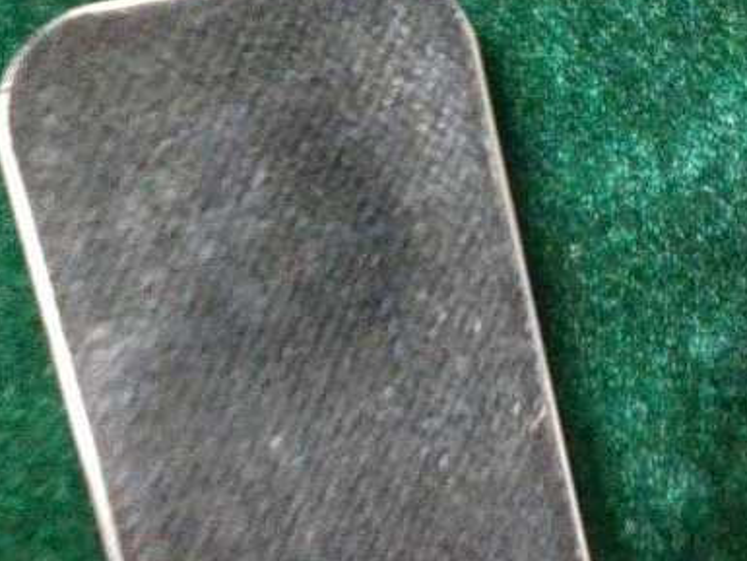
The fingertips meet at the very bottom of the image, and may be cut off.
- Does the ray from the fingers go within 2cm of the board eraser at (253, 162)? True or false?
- false
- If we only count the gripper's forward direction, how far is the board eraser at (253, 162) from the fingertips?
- 2.3cm
